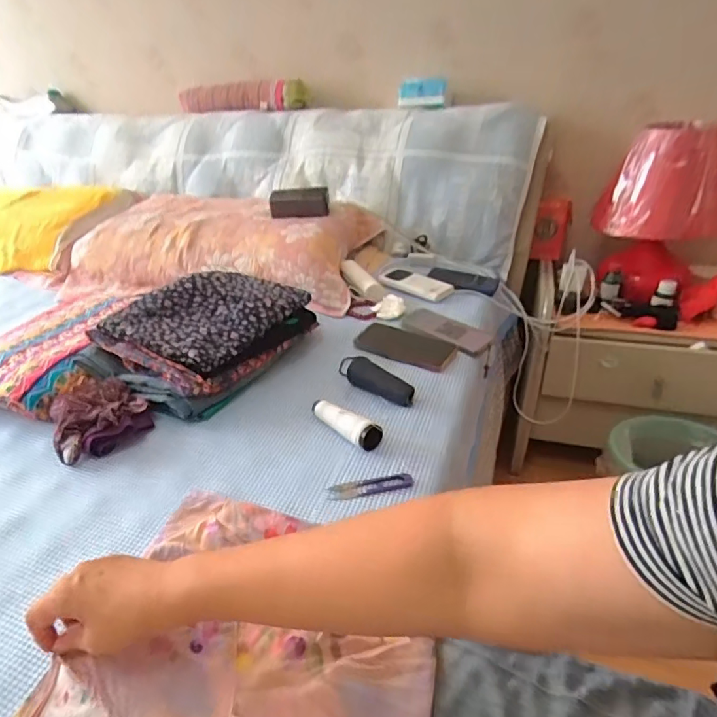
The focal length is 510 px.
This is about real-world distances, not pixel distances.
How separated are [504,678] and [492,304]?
773mm

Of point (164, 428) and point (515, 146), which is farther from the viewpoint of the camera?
point (515, 146)

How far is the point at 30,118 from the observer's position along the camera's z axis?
157.9 centimetres

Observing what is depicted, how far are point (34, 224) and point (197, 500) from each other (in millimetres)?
975

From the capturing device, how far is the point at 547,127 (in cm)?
119.3

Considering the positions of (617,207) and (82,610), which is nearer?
(82,610)

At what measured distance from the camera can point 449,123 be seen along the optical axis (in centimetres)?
120.0

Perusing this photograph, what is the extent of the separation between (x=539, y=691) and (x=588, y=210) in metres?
1.322

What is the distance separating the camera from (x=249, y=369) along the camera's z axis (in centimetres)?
75.4

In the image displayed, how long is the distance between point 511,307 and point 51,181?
4.568 feet

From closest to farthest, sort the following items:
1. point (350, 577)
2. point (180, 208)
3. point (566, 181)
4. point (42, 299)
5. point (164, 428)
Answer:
1. point (350, 577)
2. point (164, 428)
3. point (42, 299)
4. point (180, 208)
5. point (566, 181)

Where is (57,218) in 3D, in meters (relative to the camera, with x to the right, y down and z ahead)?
(-0.721, -0.333, 1.166)

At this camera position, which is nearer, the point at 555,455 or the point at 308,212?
the point at 308,212

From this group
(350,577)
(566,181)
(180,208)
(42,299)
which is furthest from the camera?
(566,181)

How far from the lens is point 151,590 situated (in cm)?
34.8

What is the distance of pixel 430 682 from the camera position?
40.4cm

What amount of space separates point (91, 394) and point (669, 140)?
117.6 cm

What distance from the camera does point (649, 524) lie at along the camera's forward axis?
0.259 metres

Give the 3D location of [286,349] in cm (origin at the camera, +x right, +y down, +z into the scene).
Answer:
(-12.2, -1.3, 83.7)

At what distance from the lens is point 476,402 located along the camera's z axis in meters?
0.850

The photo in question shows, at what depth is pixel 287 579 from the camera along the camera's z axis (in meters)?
0.337

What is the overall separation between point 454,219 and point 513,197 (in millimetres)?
131

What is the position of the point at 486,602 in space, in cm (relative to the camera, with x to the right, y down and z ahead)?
(7.6, 14.7, 30.6)
